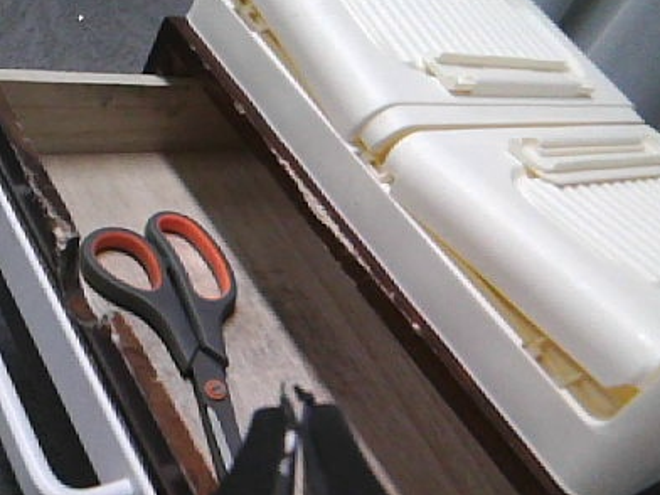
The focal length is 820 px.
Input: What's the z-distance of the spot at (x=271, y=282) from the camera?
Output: 45.7 centimeters from the camera.
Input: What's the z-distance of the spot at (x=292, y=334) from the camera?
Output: 43.5 centimeters from the camera.
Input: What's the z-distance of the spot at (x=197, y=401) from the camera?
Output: 37.0 centimeters from the camera.
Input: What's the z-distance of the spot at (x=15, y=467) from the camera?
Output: 27.3 centimeters from the camera.
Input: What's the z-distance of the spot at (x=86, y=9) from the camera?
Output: 85.7 centimeters from the camera.
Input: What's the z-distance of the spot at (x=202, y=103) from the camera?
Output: 48.8 centimeters from the camera.
